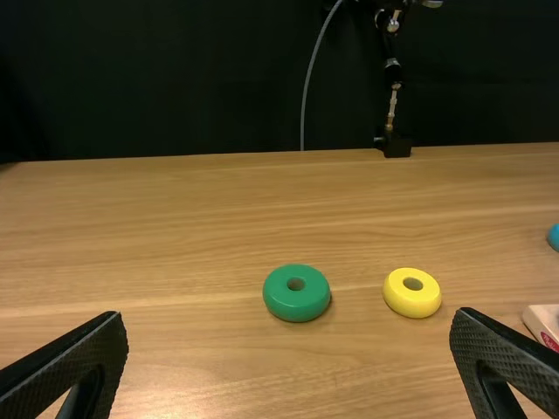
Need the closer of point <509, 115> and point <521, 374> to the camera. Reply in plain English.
Looks like point <521, 374>.
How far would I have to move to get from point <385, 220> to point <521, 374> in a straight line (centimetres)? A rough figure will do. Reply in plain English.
37 cm or so.
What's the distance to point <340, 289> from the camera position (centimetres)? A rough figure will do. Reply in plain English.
It's 31 cm away.
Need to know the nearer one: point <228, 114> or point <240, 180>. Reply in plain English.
The nearer one is point <240, 180>.
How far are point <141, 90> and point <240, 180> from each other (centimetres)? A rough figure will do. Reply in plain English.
roughly 28 cm
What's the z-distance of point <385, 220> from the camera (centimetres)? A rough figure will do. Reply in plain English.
42 cm or so.
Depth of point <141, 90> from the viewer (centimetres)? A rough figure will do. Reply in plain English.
That's 62 cm.
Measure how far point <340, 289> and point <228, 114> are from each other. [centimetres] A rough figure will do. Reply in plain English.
Estimated: 45 cm.
